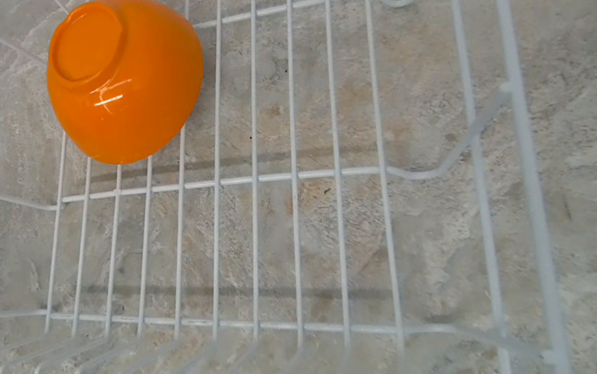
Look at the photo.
1. Compute the depth of the surface at [82, 179] in camera coordinates. In centimeters, please. Reply in plain English.
Looks like 34 cm.
2. Compute the depth of the surface at [182, 130] in camera coordinates. In centimeters, please. Reply in plain English.
Looks like 32 cm.
3. Compute the depth of the surface at [481, 25] in camera coordinates. In centimeters, please. Reply in plain English.
Looks like 31 cm.
